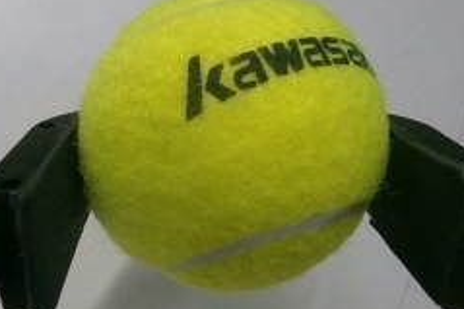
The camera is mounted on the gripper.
Any idea how wide the yellow tennis ball is? Measure in cm. 6.1
